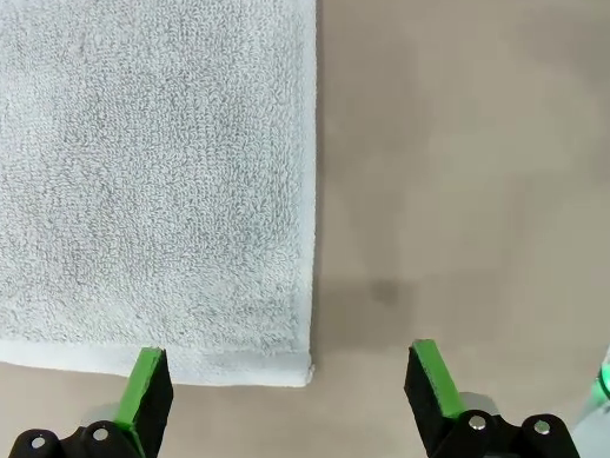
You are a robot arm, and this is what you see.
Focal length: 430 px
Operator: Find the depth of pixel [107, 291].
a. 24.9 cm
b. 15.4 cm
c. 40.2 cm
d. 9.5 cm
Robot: b
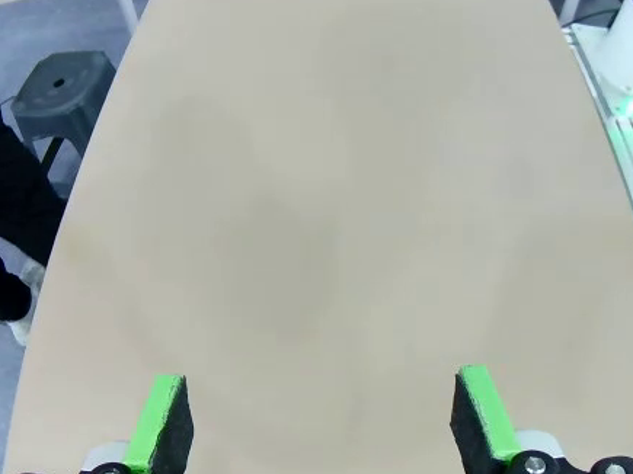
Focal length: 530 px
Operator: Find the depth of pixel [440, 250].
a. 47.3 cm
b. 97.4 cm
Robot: a
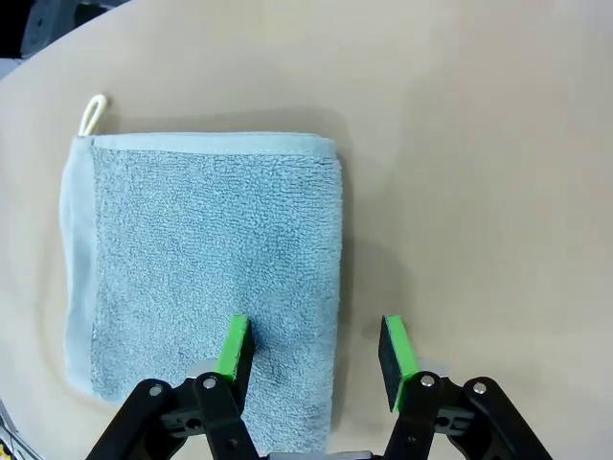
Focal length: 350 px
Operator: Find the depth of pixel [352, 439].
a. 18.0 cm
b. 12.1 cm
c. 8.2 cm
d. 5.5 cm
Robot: a
